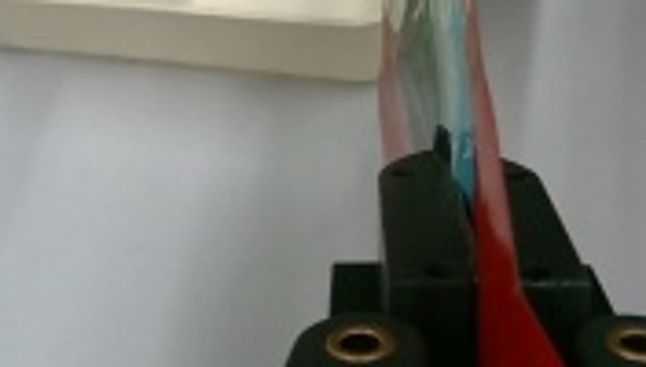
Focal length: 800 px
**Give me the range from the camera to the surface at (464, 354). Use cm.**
8.7 centimeters

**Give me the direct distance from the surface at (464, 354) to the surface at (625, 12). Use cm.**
31.7 centimeters

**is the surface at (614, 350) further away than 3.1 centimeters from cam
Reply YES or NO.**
YES

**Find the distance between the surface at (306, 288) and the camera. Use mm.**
321 millimeters

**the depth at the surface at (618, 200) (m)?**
0.320 meters

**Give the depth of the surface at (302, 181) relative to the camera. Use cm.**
34.4 centimeters

